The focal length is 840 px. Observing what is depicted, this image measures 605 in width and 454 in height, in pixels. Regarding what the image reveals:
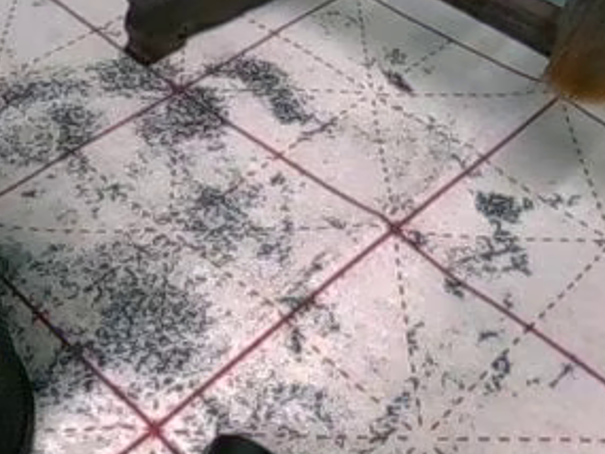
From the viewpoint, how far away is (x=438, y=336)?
9.55 inches

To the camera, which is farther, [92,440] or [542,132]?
[542,132]

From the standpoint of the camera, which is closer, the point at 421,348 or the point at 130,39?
the point at 421,348

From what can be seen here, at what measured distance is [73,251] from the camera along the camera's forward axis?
0.814ft

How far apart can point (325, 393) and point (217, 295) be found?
4.3 cm

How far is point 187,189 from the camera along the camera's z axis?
27.0cm

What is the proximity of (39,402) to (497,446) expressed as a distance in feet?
0.40

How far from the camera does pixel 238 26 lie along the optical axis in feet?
1.09

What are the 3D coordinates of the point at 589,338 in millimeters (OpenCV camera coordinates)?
(81, 32, 248)

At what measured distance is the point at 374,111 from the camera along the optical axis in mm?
306

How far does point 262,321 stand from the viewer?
23.9 cm

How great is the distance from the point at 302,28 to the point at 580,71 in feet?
0.46

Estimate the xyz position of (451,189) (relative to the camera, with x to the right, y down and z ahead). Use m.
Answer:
(0.048, -0.012, 0.283)

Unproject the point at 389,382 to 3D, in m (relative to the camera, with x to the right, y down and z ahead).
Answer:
(0.023, 0.043, 0.230)

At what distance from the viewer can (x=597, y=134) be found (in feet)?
1.02

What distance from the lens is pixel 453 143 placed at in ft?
0.98

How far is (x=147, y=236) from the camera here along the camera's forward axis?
25.5cm

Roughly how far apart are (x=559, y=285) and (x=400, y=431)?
7.4cm

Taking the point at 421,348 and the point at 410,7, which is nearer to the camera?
the point at 421,348

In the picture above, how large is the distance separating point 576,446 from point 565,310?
4.4 cm

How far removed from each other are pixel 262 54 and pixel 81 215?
0.343 ft
